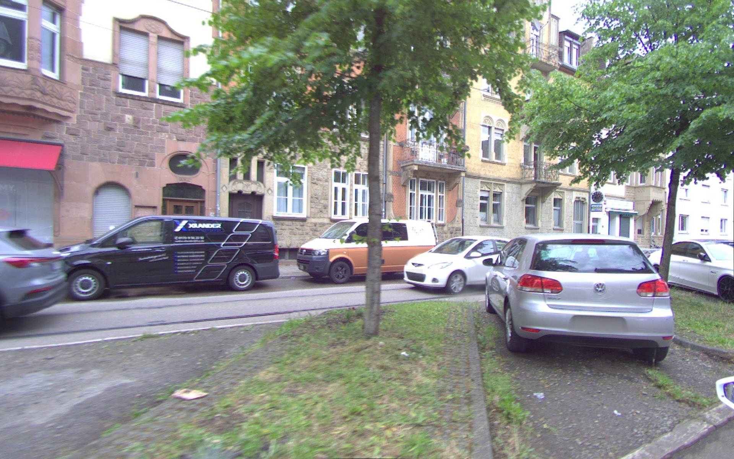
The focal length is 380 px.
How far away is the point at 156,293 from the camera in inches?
323

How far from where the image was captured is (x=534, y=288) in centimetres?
429

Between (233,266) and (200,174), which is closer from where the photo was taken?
(233,266)

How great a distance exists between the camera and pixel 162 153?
1273 centimetres

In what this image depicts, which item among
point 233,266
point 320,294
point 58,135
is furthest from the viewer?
point 58,135

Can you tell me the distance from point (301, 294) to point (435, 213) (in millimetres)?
11331

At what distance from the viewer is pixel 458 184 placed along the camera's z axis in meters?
19.4

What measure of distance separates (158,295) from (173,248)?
1141 millimetres

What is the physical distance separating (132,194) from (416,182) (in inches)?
457

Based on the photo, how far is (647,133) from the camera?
755 centimetres

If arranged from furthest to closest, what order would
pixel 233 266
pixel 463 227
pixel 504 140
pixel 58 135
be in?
pixel 463 227 → pixel 58 135 → pixel 233 266 → pixel 504 140

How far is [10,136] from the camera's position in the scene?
10.6m

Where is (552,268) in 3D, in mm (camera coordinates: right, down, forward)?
(2076, 395, 4263)

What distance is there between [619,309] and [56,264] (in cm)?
739

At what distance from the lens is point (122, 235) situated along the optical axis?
26.9 ft

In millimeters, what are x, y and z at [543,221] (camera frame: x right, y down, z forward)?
(10833, -644, 23471)

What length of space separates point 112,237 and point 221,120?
5.23 m

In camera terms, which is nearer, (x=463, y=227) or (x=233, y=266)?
(x=233, y=266)

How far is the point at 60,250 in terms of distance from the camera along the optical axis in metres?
5.55

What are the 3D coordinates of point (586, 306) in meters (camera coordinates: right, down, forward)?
(2.35, 0.77, 4.07)

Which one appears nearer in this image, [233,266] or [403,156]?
[233,266]

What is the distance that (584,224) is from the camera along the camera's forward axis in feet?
84.6

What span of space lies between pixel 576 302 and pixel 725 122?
14.4ft
